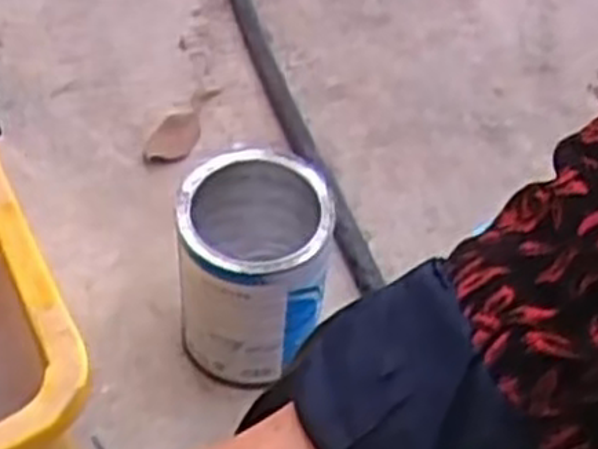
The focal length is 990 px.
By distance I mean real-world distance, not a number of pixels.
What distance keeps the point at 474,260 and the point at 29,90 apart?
88.2cm

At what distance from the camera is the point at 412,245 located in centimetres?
103.1

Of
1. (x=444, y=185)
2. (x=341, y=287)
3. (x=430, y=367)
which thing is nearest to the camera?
(x=430, y=367)

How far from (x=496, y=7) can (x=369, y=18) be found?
0.171 meters

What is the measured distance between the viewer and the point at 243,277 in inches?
30.07

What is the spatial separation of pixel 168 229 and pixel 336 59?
1.081 feet

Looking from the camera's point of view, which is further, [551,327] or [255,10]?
[255,10]

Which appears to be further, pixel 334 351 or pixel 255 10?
pixel 255 10

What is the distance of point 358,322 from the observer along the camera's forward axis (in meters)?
0.342

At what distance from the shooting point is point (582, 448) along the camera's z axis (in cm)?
31.3

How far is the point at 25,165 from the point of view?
3.460 feet

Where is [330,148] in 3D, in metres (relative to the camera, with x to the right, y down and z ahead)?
(0.035, -0.085, 1.106)

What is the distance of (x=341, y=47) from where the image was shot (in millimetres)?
1230

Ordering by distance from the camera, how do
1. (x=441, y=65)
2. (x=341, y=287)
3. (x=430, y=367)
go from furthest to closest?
1. (x=441, y=65)
2. (x=341, y=287)
3. (x=430, y=367)

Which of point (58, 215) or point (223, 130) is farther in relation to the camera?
point (223, 130)

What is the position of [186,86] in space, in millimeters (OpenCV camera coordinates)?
(-130, -160, 1155)

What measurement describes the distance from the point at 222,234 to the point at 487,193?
0.319 m

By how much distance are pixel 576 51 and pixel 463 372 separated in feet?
3.257

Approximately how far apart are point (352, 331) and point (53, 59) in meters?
0.905

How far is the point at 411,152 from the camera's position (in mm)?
1114

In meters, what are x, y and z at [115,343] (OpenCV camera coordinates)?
(-0.172, 0.111, 0.934)

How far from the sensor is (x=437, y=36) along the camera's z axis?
1.244 metres

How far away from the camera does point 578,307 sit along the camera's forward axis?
1.043 ft
